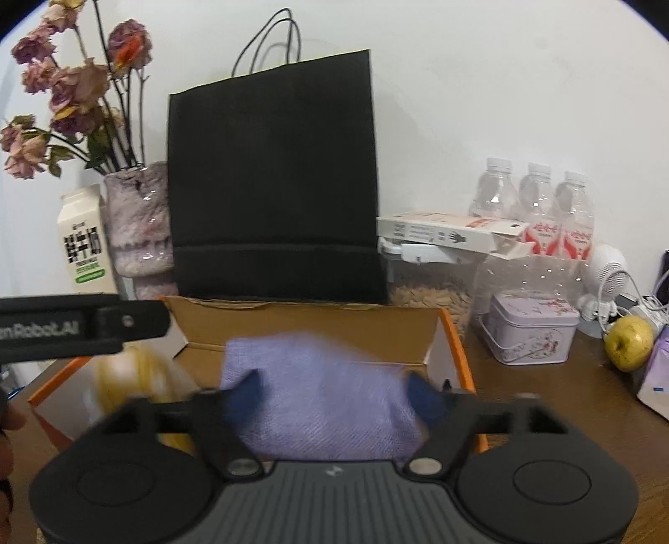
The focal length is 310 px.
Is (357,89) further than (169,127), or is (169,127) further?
(169,127)

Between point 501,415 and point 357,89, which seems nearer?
point 501,415

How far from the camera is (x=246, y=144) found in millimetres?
286

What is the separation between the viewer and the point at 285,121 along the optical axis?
268mm

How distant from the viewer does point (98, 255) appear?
0.33 meters

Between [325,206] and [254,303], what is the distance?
124mm

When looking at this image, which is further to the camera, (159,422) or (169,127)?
(169,127)

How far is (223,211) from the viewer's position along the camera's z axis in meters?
0.32

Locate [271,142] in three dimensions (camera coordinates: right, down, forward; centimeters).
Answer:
(-6.4, -16.0, 28.0)

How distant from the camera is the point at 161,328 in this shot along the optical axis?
13.9 centimetres

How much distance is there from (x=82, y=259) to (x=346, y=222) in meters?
0.36

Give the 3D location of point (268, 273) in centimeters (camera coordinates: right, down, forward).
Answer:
(-7.3, -3.1, 33.4)

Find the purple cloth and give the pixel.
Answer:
[322, 389]

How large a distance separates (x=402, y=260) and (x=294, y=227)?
0.12 m

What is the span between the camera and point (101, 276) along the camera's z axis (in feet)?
1.13

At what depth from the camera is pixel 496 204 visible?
1.121 ft

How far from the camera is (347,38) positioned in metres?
0.30

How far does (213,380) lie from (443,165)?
37.9 centimetres
